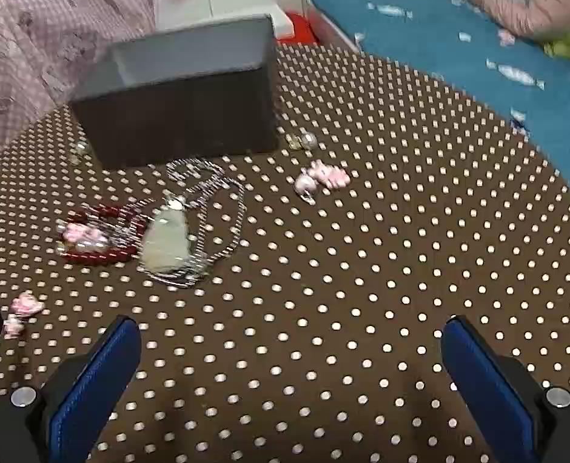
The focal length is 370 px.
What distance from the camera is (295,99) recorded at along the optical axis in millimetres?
294

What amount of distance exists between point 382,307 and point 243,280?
0.073m

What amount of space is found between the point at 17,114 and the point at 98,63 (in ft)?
2.219

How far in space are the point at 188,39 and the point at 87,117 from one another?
0.318 ft

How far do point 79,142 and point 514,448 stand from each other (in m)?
0.367

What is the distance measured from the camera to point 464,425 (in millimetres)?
133

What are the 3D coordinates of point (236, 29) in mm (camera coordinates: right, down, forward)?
(-37, -152, 251)

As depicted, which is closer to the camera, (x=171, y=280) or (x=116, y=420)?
(x=116, y=420)

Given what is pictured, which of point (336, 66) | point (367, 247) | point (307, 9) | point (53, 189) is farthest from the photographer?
point (307, 9)

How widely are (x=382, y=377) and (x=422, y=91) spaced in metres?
0.237

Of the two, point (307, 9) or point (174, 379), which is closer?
point (174, 379)

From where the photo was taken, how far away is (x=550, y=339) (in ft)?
0.481

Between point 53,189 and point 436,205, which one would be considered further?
point 53,189

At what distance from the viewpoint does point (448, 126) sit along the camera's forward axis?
25.2cm

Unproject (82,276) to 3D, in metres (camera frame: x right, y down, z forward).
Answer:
(-0.126, 0.029, 0.208)

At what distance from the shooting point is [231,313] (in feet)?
0.604

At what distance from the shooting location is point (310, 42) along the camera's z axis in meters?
1.179

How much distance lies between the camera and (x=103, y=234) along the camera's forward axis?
221mm

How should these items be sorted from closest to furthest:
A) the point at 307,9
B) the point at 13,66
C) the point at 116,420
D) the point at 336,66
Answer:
the point at 116,420, the point at 336,66, the point at 13,66, the point at 307,9

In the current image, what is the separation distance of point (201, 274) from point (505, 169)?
0.205 meters

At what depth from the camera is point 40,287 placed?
206 millimetres

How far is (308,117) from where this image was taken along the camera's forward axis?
27.7cm

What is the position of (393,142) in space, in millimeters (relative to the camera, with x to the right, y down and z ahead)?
(75, -62, 248)
